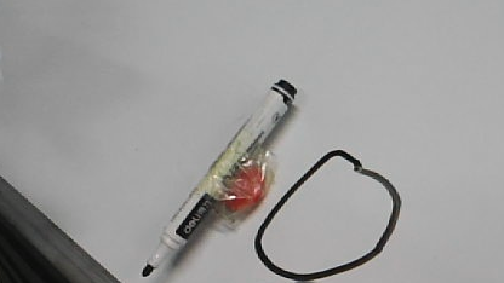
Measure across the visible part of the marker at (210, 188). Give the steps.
True size ≈ 14.0 cm
Opposite edges: (145, 275), (290, 84)
Size in the image = √((290 − 145)² + (275 − 84)²) = 240 px
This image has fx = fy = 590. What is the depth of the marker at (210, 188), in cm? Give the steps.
Depth = focal length × true size ÷ size in the image = 590 × 14.0 ÷ 240 = 34.4 cm
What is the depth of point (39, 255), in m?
0.428
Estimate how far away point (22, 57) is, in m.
0.537
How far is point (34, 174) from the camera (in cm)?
45.9
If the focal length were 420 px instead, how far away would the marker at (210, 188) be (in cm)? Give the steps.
Depth = focal length × true size ÷ size in the image = 420 × 14.0 ÷ 240 = 24.5 cm
